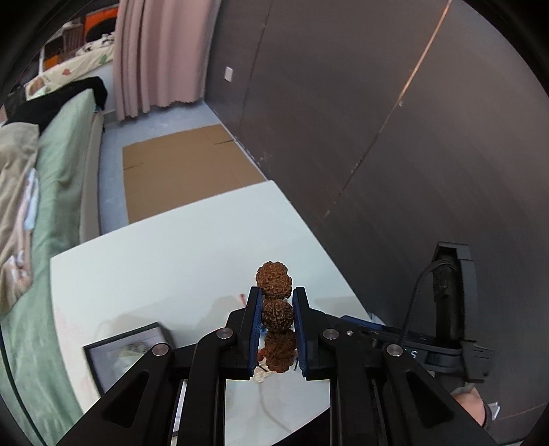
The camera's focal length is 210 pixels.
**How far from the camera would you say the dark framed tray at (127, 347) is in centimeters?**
about 17.3 centimetres

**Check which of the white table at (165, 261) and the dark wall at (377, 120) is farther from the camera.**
the dark wall

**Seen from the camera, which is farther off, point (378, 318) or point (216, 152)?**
point (216, 152)

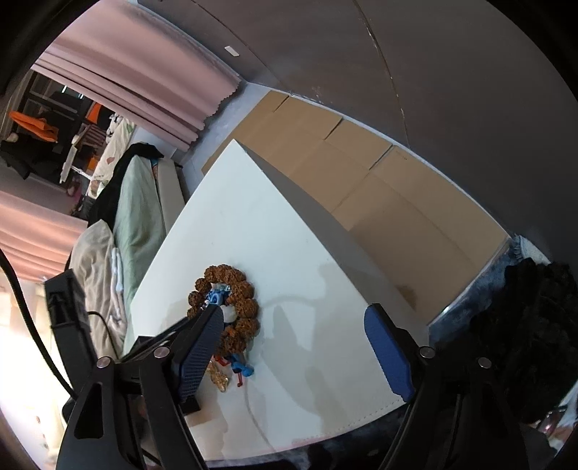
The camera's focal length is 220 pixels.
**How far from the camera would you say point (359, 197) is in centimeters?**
about 64.1 centimetres

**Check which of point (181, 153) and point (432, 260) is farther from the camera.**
point (181, 153)

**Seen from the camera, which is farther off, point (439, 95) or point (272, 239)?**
point (439, 95)

